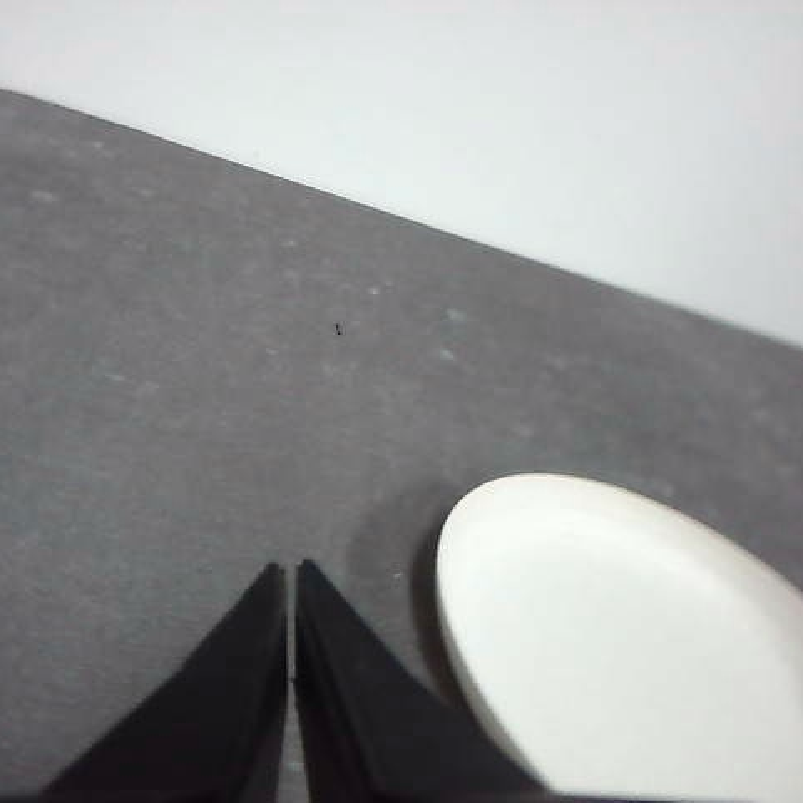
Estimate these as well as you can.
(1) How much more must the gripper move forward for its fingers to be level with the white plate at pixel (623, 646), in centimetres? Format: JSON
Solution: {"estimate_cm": 15.8}
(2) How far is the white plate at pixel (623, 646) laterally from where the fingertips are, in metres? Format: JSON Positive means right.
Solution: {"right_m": 0.137}
